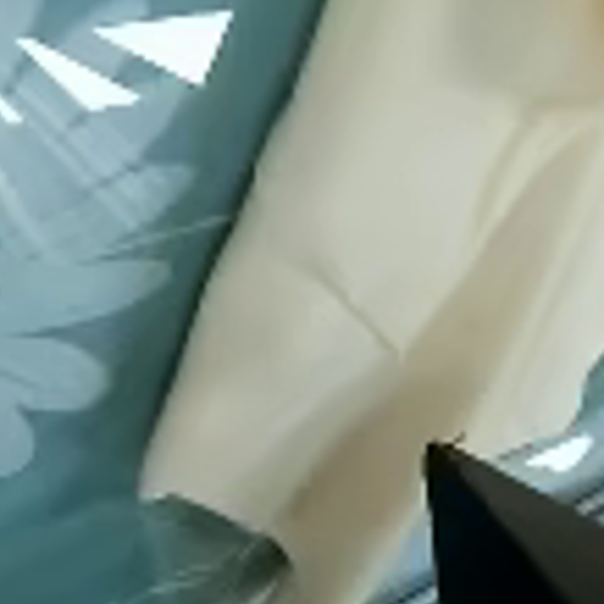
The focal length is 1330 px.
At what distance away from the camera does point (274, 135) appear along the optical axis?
0.784ft

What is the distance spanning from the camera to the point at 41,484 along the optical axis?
0.26 metres

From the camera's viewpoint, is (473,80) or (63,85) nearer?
(63,85)

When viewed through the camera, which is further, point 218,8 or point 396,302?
point 396,302

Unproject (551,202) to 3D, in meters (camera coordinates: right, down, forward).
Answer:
(0.058, -0.023, 0.315)

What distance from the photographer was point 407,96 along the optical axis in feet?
0.84

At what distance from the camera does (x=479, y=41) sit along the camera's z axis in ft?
0.85

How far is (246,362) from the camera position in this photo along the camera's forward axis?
0.913ft

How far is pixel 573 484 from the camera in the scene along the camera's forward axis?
0.47 m

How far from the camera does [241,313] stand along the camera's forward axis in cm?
26.5

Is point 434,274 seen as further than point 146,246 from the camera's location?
Yes

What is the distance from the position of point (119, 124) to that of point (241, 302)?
0.06 meters

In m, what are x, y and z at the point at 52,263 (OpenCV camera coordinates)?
(-0.042, -0.006, 0.220)

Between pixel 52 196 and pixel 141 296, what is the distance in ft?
0.12

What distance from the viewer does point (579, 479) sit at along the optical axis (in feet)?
1.53

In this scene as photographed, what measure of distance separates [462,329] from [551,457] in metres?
0.12

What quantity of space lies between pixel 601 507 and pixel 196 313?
27.9 cm

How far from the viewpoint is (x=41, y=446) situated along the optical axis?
0.815ft

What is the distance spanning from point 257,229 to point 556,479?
8.99 inches

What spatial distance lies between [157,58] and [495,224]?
121 millimetres

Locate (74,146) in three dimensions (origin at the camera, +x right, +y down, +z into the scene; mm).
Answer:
(-36, -24, 207)
